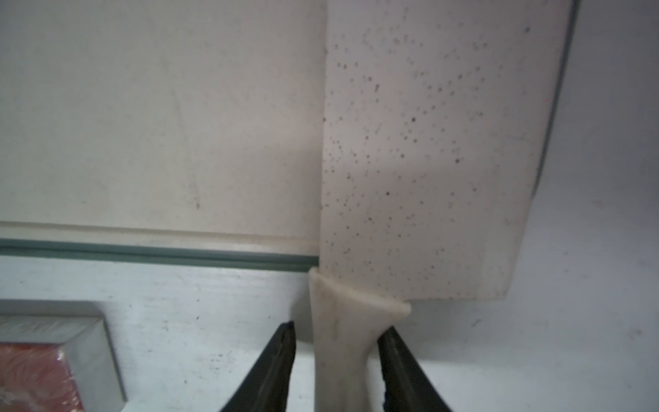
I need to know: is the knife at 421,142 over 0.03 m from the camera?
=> yep
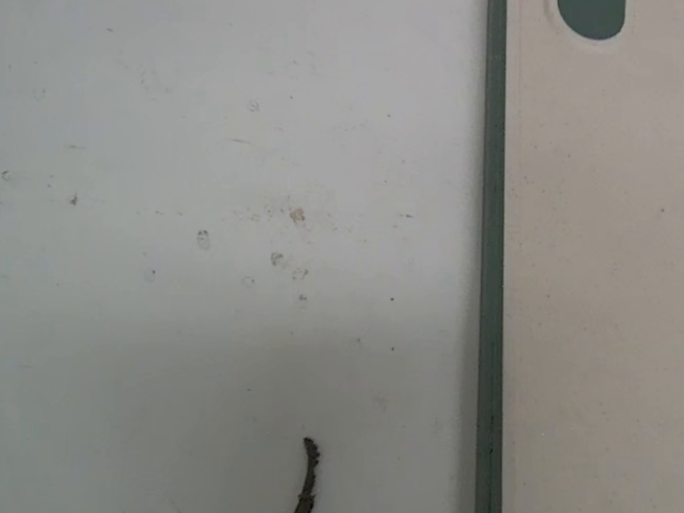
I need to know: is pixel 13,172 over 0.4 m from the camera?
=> nope
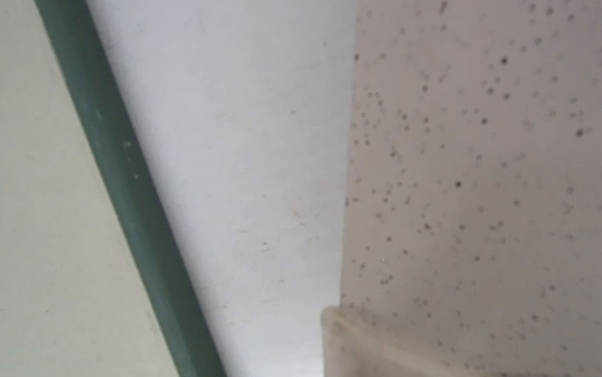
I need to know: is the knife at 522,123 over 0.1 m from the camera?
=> nope
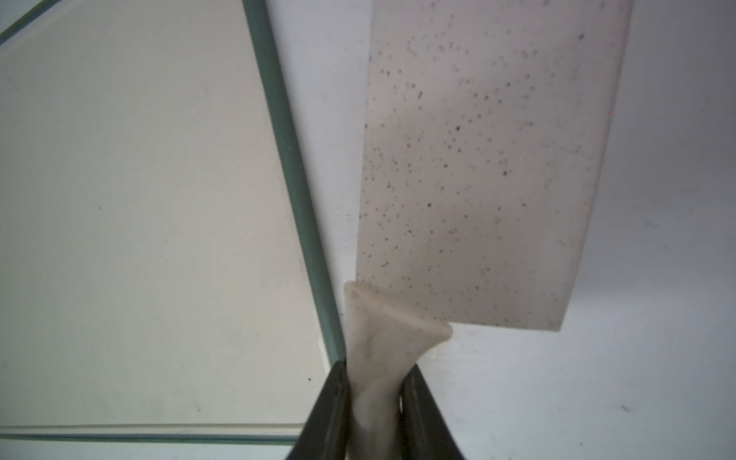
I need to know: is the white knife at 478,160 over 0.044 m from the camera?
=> yep
